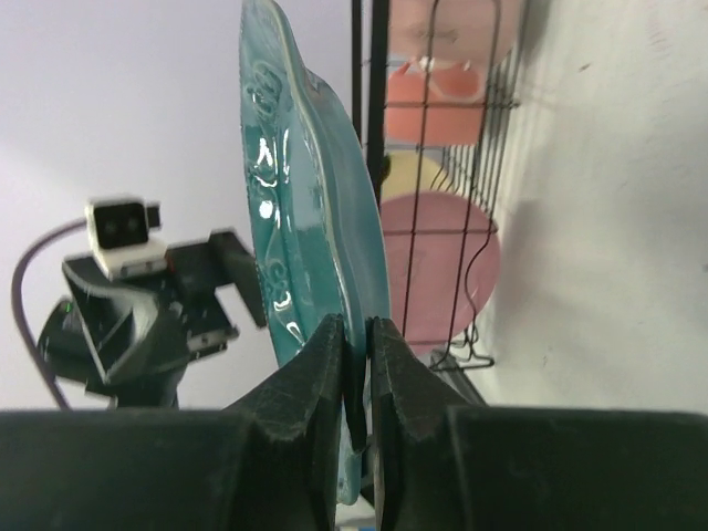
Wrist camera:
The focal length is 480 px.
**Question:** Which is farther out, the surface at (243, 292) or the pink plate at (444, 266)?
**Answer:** the pink plate at (444, 266)

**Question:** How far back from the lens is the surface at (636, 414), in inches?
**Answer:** 1.3 in

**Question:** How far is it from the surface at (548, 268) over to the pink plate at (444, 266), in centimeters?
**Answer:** 10.5 cm

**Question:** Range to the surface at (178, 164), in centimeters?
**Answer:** 76.8 cm

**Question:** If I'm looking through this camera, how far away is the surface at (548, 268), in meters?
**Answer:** 0.407 m

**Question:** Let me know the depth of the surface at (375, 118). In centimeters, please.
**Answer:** 38.3 cm

